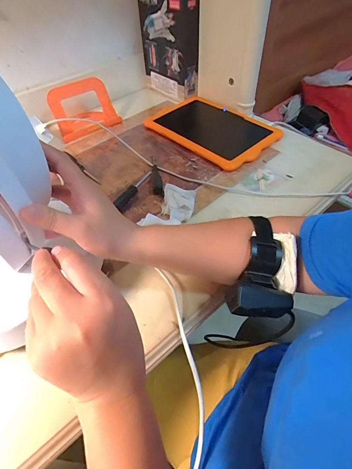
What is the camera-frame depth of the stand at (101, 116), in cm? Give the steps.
Edge pixels: (53, 117), (109, 96)
Physical size across the view ~ 13.1 cm
Size in pixels = sqrt((109 - 53)**2 + (117 - 96)**2) = 60 px
Focal length ~ 290 px
Depth = focal length * physical size / size in pixels = 290 * 13.1 / 60 = 63.3 cm
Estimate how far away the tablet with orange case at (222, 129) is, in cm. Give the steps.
Edge pixels: (144, 122), (282, 136)
Physical size across the view ~ 31.1 cm
Size in pixels = sqrt((282 - 144)**2 + (136 - 122)**2) = 139 px
Depth = focal length * physical size / size in pixels = 290 * 31.1 / 139 = 64.9 cm
